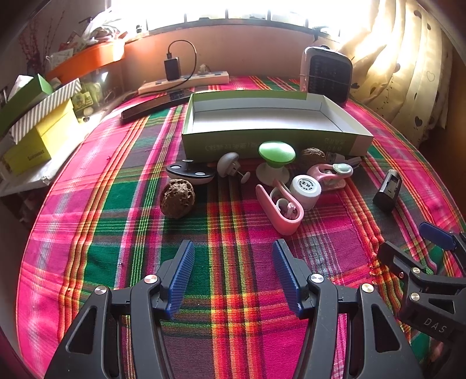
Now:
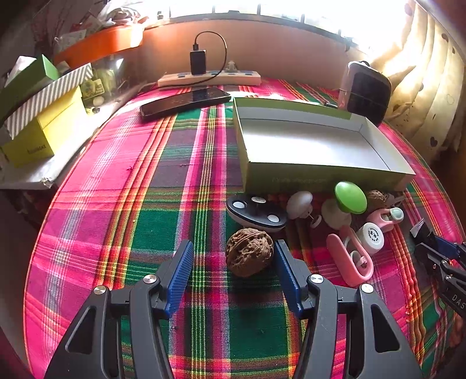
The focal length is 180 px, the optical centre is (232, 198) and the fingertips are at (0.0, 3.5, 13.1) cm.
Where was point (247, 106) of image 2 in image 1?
[205, 99]
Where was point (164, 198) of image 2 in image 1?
[130, 174]
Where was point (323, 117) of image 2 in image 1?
[279, 100]
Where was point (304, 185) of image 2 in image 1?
[237, 150]
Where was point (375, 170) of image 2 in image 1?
[313, 131]
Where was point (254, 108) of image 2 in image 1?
[211, 101]
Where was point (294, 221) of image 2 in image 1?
[226, 179]
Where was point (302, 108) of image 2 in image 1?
[258, 95]
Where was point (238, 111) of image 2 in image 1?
[194, 104]
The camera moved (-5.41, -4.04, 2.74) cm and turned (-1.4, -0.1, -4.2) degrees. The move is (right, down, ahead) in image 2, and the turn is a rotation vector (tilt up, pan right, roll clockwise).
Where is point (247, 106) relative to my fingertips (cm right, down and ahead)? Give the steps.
Same point in image 1: (205, 99)
Lens distortion: too large to triangulate
Depth by eye ≈ 22.7 cm
Right of the camera ≈ 2.0 cm
Down from the camera ≈ -12.8 cm
Offset = (right, down, depth) - fingertips = (2.0, -12.8, 22.7) - (0.0, 3.5, 13.1) = (2.0, -16.3, 9.6) cm
Is that point where the fingertips would close? no
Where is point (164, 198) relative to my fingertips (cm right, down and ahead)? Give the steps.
Same point in image 1: (130, 174)
Lens distortion: too large to triangulate
Depth by eye ≈ 15.2 cm
Right of the camera ≈ -6.0 cm
Down from the camera ≈ 0.0 cm
Offset = (right, down, depth) - fingertips = (-6.0, 0.0, 15.2) - (0.0, 3.5, 13.1) = (-6.0, -3.5, 2.1) cm
Is that point where the fingertips would close? no
